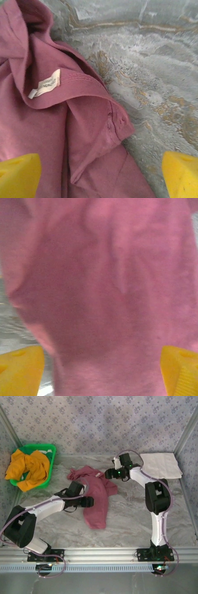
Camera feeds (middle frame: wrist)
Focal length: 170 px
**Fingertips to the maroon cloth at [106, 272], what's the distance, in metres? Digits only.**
0.084

